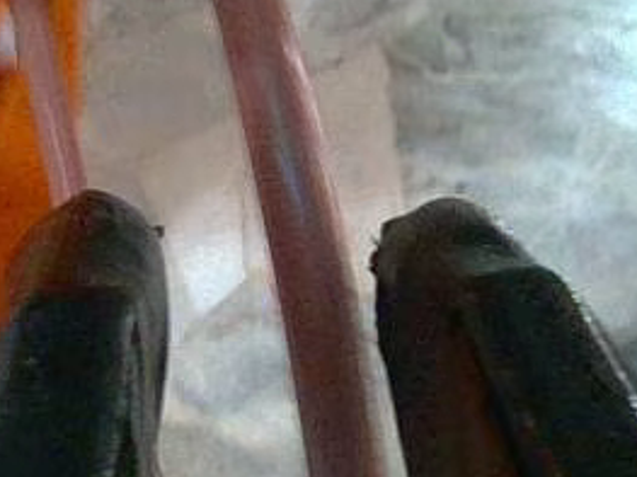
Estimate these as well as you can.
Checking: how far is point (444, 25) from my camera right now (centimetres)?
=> 130.7
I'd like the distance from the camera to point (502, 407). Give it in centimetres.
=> 6.6
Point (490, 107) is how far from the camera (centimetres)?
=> 128.9
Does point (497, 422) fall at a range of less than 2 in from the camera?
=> no
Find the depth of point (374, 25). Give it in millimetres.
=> 1246
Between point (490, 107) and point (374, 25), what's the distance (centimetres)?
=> 18.5
